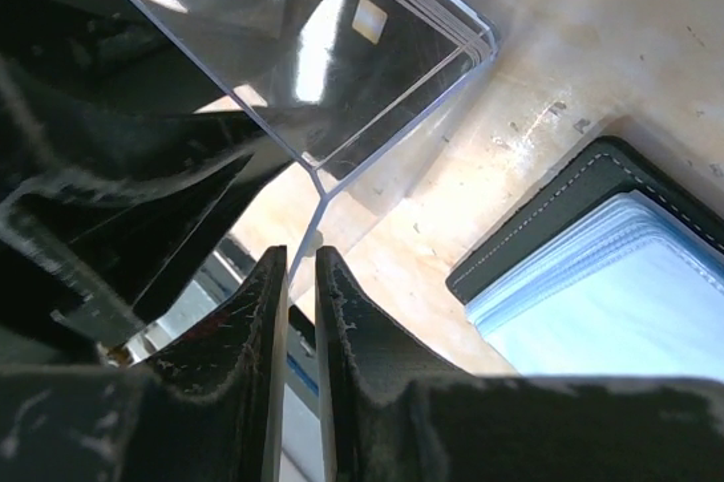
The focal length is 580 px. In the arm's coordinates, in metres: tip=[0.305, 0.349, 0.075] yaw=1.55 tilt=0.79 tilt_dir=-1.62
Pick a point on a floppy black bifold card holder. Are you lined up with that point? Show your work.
Floppy black bifold card holder: at (609, 170)
Where the gripper would land, going straight down: (431, 149)
Error right in the picture ~ 0.047 m
Error up in the picture ~ 0.031 m (measured parallel to the ground, though from here the point appears below the landing spot)
Picture right, in the arm's axes = (cos(yaw), sin(yaw)) = (cos(1.55), sin(1.55)) = (0.021, 1.000)
Picture up, in the arm's axes = (-sin(yaw), cos(yaw)) = (-1.000, 0.021)
Move = error right * picture right + error up * picture up = 0.047 * (0.021, 1.000) + 0.031 * (-1.000, 0.021) = (-0.030, 0.048) m
Goal = tip + move = (0.305, 0.349) + (-0.030, 0.048) = (0.275, 0.397) m
Length of the move = sqrt((-0.030)**2 + 0.048**2) = 0.057 m
Lined up (within 0.02 m)? 0.057 >= 0.02, so no
